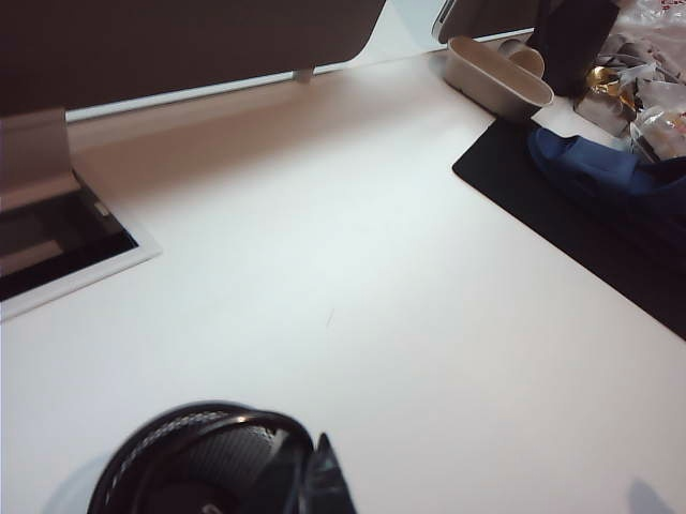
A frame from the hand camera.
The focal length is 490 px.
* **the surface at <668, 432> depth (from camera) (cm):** 47.1
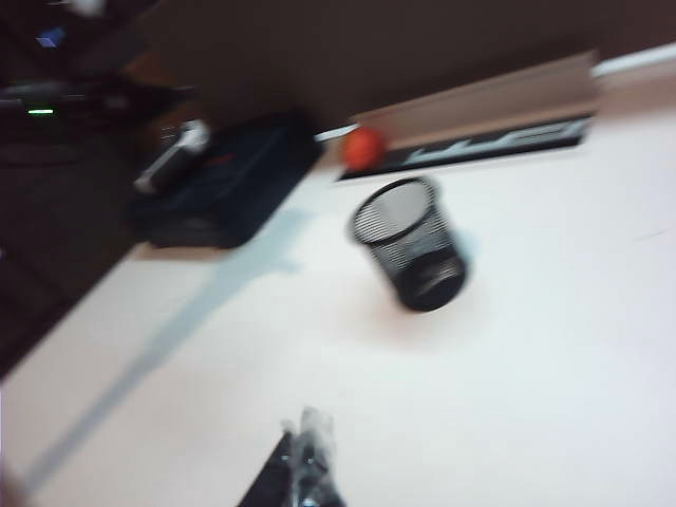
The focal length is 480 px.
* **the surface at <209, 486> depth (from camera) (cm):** 44.9
